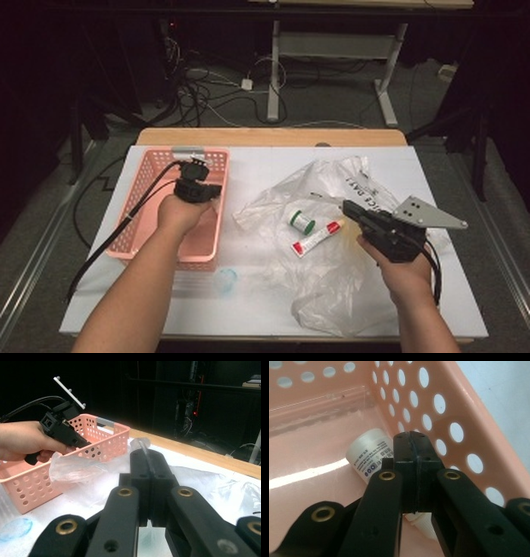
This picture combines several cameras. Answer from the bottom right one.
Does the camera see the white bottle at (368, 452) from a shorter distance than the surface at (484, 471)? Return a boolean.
false

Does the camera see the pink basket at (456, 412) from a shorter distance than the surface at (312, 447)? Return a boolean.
true

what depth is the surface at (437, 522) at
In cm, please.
about 7cm

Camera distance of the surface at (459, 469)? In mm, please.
about 84mm

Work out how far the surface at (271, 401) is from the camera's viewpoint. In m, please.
about 0.13m

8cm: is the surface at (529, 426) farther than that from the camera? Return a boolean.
true

